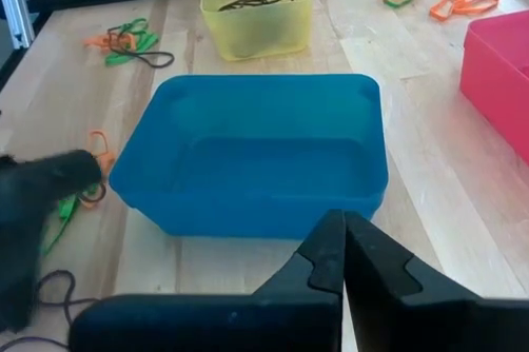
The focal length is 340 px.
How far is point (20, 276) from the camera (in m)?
0.203
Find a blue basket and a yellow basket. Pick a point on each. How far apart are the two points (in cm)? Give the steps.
Blue basket: pixel (254, 151), depth: about 32.8 cm
Yellow basket: pixel (259, 31), depth: about 40.0 cm
Gap in the image plane: about 14.4 cm
Depth gap = 40.0 - 32.8 = 7.2 cm
Straight-line distance = sqrt(gap in the image plane^2 + depth gap^2) = sqrt(14.4^2 + 7.2^2) = 16.1 cm
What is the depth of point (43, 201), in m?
0.158
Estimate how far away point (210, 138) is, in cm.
34.1
